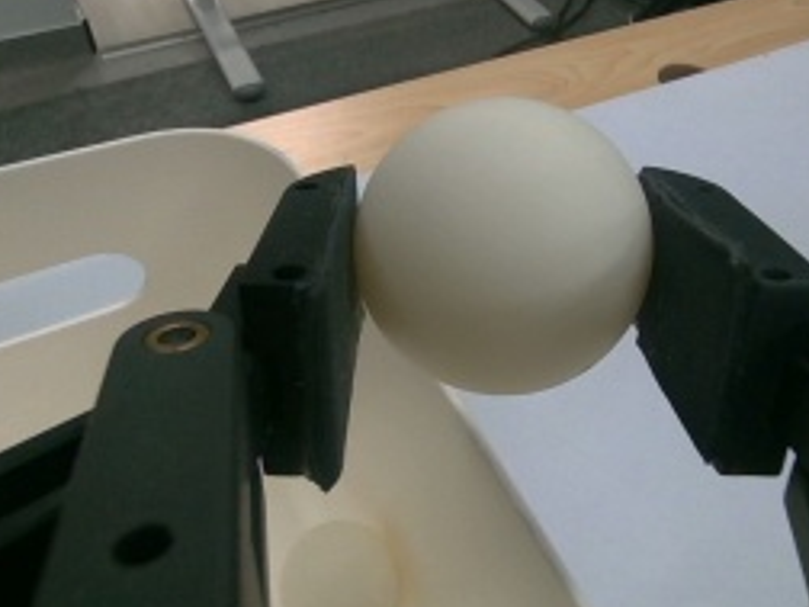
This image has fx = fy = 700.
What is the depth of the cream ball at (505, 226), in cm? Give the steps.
Real size ≈ 4.5 cm
Edge pixels: (505, 97), (505, 393)
Apparent size = 393 - 97 = 296 px
Distance = focal length · real size / apparent size = 700 · 4.5 / 296 = 10.6 cm
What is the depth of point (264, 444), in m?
0.086
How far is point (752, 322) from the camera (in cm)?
8.2
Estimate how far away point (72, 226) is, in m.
0.197
